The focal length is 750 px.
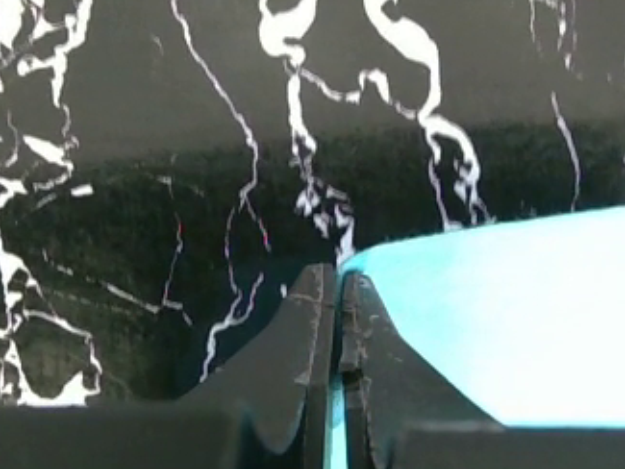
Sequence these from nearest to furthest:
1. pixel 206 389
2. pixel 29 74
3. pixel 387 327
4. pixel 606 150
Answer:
pixel 206 389 → pixel 387 327 → pixel 29 74 → pixel 606 150

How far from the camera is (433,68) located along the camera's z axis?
266 millimetres

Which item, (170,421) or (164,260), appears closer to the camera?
(170,421)

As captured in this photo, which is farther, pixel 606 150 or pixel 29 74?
pixel 606 150

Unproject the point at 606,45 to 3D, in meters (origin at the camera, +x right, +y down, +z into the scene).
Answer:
(0.115, -0.074, 0.285)

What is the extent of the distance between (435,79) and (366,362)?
186 millimetres

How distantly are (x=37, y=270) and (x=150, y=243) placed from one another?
34 millimetres

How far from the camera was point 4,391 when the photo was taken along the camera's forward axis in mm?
226

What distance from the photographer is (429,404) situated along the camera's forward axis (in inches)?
3.31

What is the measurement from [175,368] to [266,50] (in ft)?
0.354

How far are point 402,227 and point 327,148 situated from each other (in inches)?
1.48

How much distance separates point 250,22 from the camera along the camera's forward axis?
25.1 cm

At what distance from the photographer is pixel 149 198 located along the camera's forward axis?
24.0 cm

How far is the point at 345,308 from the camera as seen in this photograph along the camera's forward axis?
0.124 meters

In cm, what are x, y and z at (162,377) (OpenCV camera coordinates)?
(-4.6, 4.4, 23.7)

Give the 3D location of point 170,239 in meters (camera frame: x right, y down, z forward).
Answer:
(-0.045, 0.001, 0.240)

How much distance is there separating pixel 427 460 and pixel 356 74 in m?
0.235

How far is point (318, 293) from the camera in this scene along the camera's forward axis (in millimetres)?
132

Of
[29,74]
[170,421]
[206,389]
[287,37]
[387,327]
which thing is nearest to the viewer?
[170,421]

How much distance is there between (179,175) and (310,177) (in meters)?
0.043

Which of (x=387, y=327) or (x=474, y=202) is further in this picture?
(x=474, y=202)

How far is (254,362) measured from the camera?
99 millimetres

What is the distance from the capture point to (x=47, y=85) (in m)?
0.235
